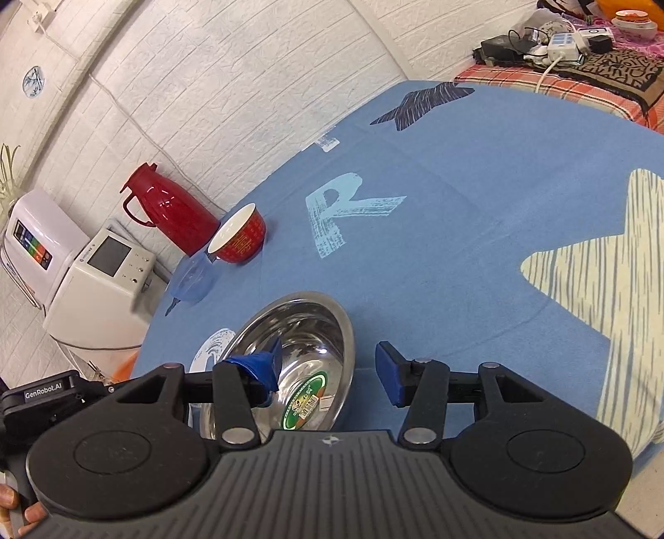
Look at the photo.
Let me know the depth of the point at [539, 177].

8.4 inches

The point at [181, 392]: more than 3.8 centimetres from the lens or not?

yes

